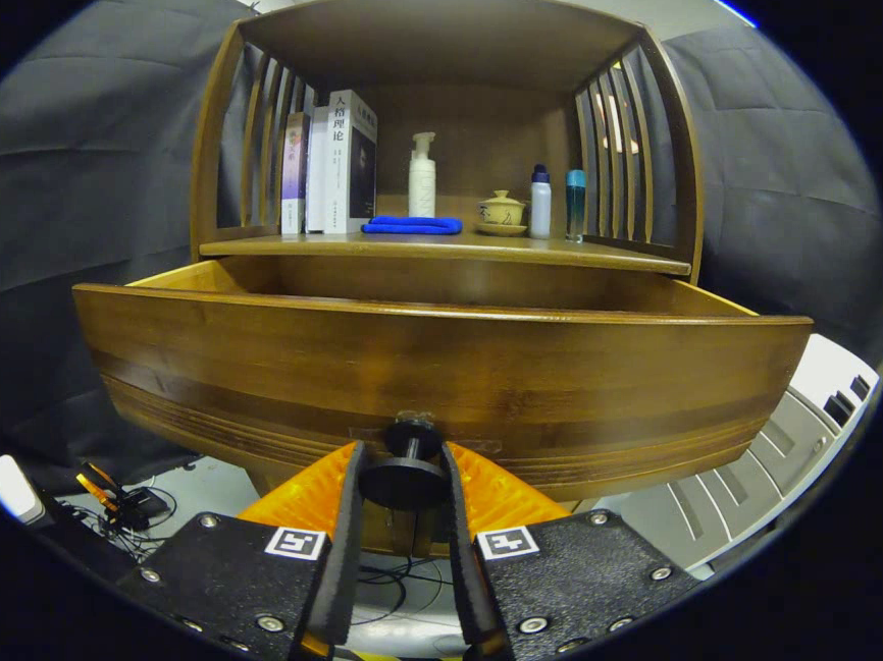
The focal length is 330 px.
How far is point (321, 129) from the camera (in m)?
0.443
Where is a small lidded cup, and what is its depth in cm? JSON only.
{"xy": [502, 210], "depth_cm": 48.3}
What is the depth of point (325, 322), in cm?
13.3
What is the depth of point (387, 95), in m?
0.555
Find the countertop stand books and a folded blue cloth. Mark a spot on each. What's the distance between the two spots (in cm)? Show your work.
Countertop stand books: at (336, 167), depth ≈ 44.9 cm
Folded blue cloth: at (413, 225), depth ≈ 48.4 cm
Difference in the image plane ≈ 15.0 cm
Depth difference = 48.4 - 44.9 = 3.5 cm
Straight-line distance = √(difference in the image plane² + depth difference²) = √(15.0² + 3.5²) = 15.4 cm
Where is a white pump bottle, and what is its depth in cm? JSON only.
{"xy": [421, 177], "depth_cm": 50.6}
